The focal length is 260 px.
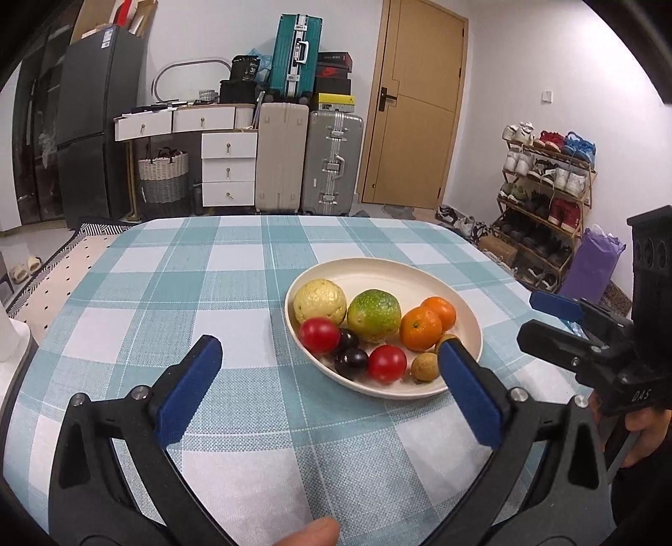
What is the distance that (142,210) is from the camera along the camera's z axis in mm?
1441

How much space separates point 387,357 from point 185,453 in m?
0.16

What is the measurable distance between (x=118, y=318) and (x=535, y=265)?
1.90 m

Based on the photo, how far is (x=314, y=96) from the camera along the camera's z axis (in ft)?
4.61

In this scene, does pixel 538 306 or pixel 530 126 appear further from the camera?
pixel 530 126

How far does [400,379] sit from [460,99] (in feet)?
8.52

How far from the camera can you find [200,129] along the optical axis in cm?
123.8

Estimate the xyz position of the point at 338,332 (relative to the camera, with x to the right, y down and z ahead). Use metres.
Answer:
(0.007, 0.053, 0.193)

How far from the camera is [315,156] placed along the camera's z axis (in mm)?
1488

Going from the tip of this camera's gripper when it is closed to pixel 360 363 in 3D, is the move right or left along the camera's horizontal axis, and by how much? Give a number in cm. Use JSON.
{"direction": "right", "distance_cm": 2.4}

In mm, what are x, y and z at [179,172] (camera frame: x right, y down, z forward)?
(-929, -563, 1342)

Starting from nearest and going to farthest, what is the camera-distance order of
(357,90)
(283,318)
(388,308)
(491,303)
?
(388,308) < (283,318) < (491,303) < (357,90)

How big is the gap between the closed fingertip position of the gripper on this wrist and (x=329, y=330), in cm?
5.8

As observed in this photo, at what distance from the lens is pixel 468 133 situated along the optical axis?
193.6 cm

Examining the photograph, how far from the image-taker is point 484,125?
1707 millimetres

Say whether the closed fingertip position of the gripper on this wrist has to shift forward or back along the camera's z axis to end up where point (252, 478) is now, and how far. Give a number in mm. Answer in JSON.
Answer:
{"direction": "back", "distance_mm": 18}

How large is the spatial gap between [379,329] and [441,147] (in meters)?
2.45

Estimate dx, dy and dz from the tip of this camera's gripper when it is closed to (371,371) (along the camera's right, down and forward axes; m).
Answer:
(0.033, 0.048, 0.051)

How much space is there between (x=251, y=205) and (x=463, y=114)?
2087 mm

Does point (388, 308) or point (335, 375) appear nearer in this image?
point (335, 375)

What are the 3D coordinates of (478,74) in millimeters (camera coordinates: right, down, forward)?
(1373, -1734, 1587)

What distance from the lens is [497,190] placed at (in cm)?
170.6

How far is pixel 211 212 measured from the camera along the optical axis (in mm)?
1563

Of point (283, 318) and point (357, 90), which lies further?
point (357, 90)

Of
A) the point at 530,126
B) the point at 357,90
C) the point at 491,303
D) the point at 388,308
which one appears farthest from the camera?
the point at 357,90

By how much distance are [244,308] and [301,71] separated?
1553 mm

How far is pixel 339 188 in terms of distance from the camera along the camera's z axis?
1.61 m
